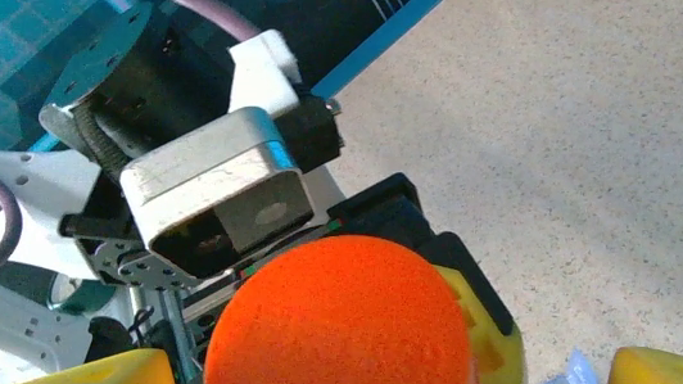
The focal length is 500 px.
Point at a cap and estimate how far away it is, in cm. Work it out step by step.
Pixel: (339, 367)
Edge pixels: (206, 362), (476, 362)
Apparent size = 476 - 206 = 270 px
True size ≈ 4.5 cm
Distance = focal length · true size / apparent size = 500 · 4.5 / 270 = 8.3 cm
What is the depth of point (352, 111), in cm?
74.0
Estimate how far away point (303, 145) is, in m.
0.145
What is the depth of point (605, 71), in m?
0.557
